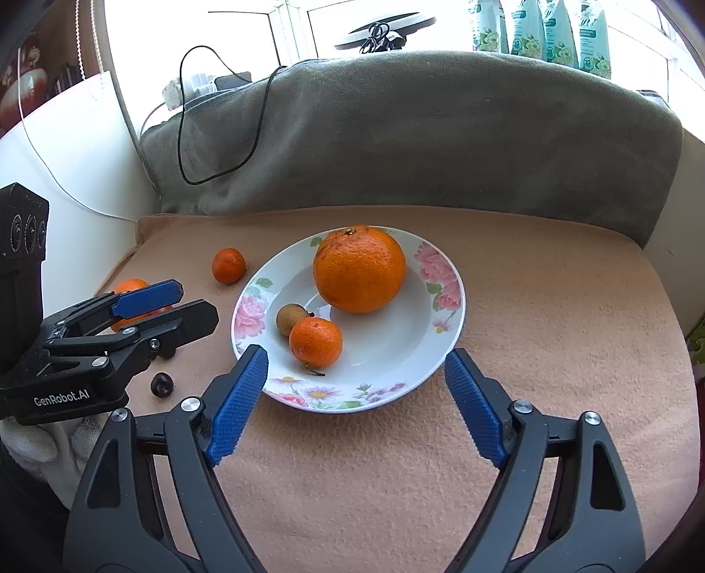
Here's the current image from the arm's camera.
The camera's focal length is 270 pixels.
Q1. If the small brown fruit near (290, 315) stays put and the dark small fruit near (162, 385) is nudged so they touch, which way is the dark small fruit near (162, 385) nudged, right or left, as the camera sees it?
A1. right

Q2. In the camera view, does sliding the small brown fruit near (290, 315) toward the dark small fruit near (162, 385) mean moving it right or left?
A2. left

